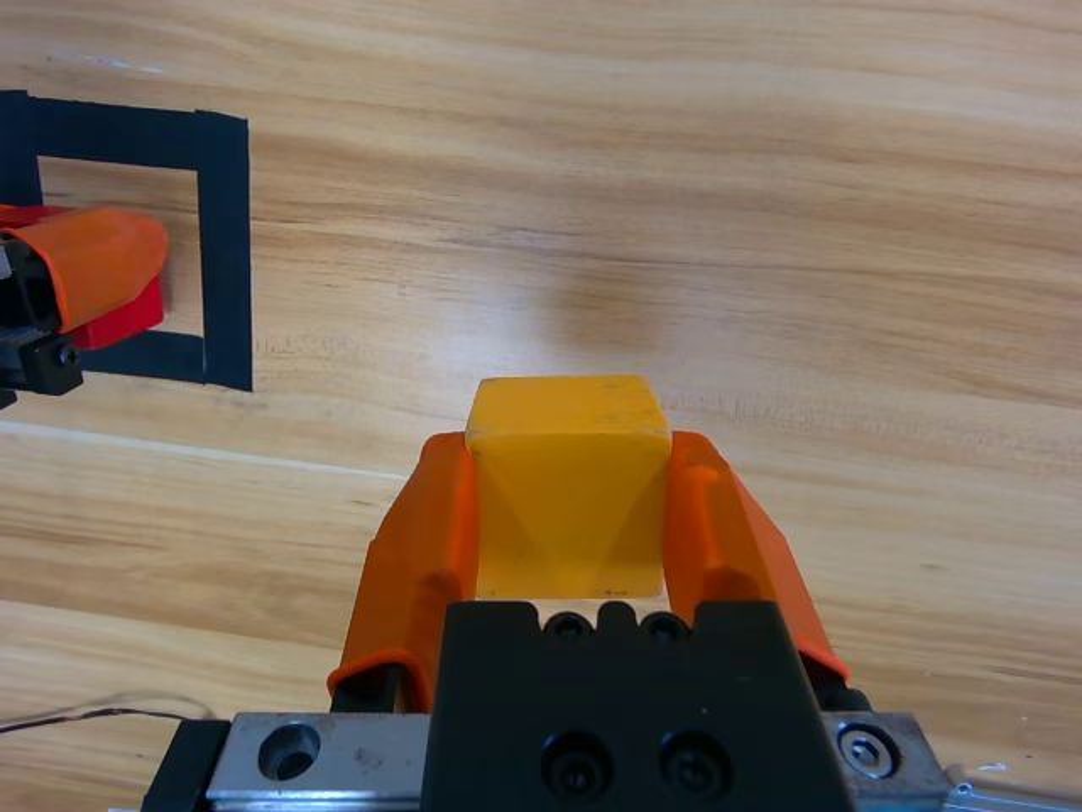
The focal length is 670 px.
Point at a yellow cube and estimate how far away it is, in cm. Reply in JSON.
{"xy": [568, 449], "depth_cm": 13.2}
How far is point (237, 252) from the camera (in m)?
0.250
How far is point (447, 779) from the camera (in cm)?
6.3
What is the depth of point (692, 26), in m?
0.215
